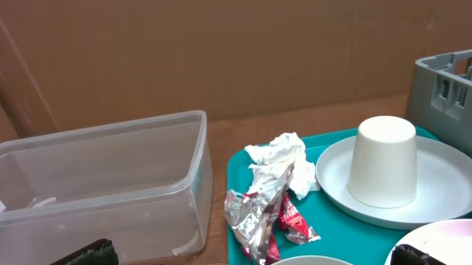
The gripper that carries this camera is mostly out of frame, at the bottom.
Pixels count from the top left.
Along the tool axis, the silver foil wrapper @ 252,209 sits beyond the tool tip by 16.6 cm.
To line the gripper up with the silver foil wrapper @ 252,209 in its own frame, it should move 0.2 cm left and 10.7 cm down.
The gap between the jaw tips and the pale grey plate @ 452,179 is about 34.9 cm.
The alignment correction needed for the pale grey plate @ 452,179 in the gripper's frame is 24.0 cm right and 10.9 cm down.
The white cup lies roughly 25.1 cm from the fingertips.
